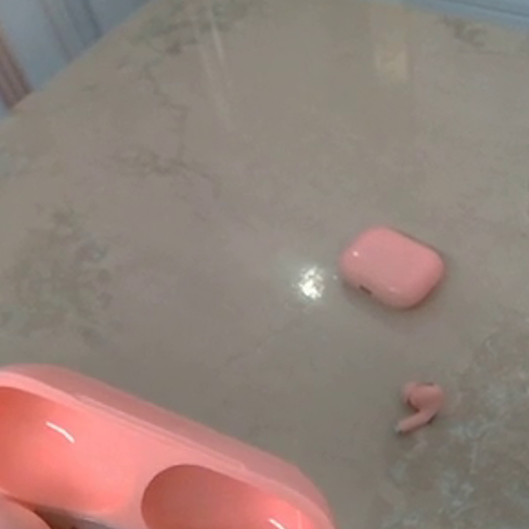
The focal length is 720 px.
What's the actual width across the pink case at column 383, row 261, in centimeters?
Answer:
approx. 5.7 cm
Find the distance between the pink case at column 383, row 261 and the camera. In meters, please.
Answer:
approx. 0.435 m
